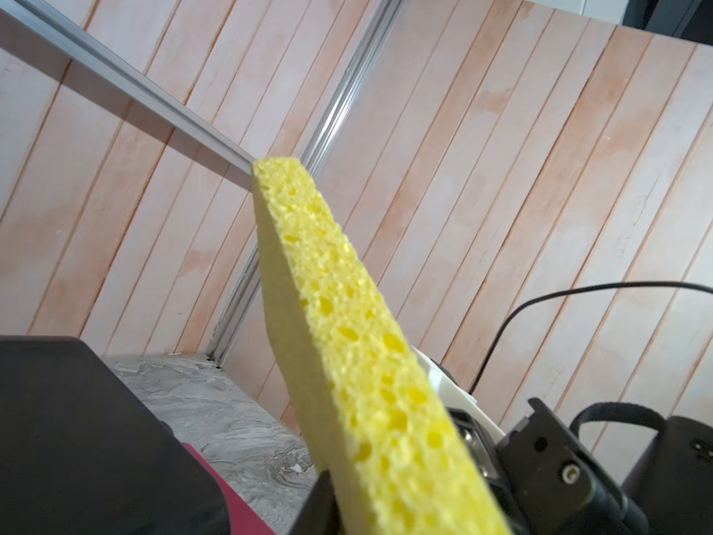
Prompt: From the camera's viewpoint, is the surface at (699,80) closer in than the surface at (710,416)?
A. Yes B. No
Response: B

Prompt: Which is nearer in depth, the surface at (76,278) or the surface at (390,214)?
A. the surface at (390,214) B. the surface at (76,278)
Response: B

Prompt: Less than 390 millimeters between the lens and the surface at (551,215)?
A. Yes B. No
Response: B

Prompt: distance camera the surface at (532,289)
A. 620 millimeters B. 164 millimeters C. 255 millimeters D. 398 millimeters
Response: A

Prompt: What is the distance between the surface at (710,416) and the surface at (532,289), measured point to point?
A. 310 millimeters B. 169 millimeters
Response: A

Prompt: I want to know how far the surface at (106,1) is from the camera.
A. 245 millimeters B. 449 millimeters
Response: B

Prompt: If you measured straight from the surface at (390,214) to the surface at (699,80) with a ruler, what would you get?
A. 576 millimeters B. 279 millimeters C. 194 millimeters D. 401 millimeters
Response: A

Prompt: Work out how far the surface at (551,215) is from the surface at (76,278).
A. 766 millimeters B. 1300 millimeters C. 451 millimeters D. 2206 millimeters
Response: A

